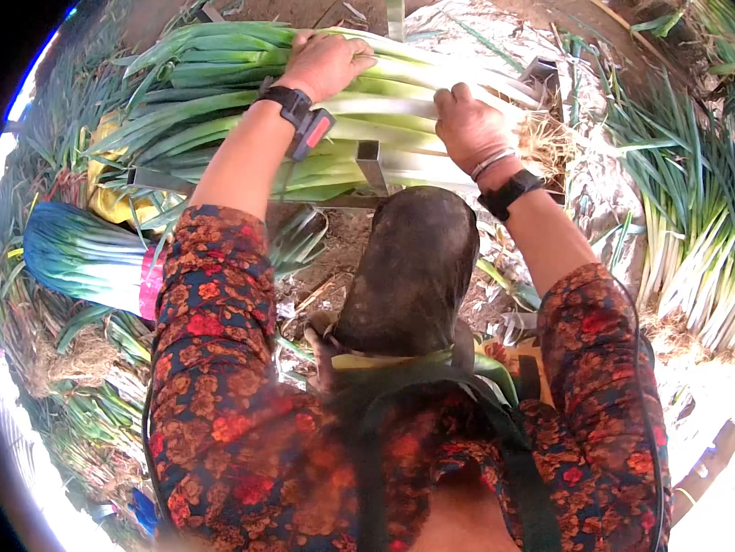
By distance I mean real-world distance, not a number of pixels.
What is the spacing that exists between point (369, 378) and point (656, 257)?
971 mm

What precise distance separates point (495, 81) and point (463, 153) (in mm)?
238

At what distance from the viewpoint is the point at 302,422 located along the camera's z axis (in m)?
0.16

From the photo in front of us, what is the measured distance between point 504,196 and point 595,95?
2.777 ft

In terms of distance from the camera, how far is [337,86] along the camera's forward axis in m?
0.27

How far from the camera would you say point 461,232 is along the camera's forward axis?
27.0cm

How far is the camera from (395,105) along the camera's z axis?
309mm

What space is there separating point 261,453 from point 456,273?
0.25m

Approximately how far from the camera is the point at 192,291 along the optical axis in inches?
6.91

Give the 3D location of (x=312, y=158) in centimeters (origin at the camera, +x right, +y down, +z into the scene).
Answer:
(-8.3, -16.8, 37.7)

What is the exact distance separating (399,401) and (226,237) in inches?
7.92

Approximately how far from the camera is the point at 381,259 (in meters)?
0.30

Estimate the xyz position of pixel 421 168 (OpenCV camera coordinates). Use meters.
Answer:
(0.097, -0.202, 0.494)

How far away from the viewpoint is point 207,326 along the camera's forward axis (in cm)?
16.4

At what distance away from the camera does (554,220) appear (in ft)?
0.77

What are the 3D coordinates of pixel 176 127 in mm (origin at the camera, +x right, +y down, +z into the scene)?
(-328, -242, 340)

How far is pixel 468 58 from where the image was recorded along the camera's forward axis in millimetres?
630

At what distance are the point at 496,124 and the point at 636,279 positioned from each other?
0.83m
